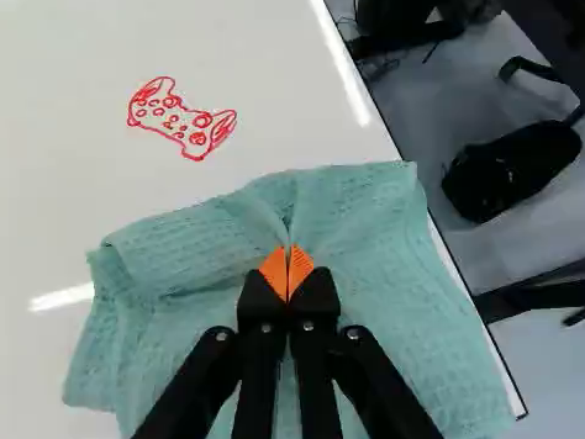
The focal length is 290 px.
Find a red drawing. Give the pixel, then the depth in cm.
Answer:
(184, 122), 25.4 cm

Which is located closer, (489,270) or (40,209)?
(40,209)

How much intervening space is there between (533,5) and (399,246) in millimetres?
585

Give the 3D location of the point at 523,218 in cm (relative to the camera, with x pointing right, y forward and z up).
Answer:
(82.3, 105.8, 0.2)

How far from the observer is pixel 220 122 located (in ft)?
0.84

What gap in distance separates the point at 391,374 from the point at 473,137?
4.278ft

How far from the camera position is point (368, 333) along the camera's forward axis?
0.414ft

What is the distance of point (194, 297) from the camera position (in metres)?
0.18

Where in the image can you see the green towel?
(373, 241)

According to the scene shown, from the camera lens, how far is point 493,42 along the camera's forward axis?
51.51 inches

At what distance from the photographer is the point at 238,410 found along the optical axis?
0.319 feet

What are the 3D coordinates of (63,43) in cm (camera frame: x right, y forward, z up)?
(-23.3, 28.2, 17.9)

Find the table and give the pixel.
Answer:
(16, 199)

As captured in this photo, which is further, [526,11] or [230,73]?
[526,11]

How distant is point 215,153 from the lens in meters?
0.24

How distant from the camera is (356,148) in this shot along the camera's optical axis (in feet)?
0.82

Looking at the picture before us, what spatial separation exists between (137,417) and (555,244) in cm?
132.7

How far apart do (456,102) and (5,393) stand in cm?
146.7

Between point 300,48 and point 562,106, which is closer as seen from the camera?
point 300,48

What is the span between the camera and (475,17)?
131.2cm
